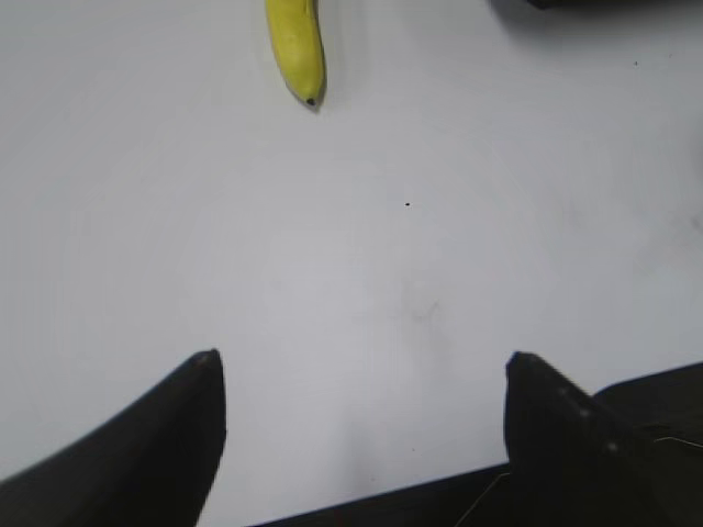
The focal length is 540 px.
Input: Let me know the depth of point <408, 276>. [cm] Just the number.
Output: 31.5
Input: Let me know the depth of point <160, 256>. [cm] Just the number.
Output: 32.4
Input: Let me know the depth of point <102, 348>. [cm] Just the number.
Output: 30.7
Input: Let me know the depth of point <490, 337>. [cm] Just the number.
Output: 30.1
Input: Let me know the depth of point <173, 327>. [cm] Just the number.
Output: 30.9
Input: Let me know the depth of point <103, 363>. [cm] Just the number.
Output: 30.4
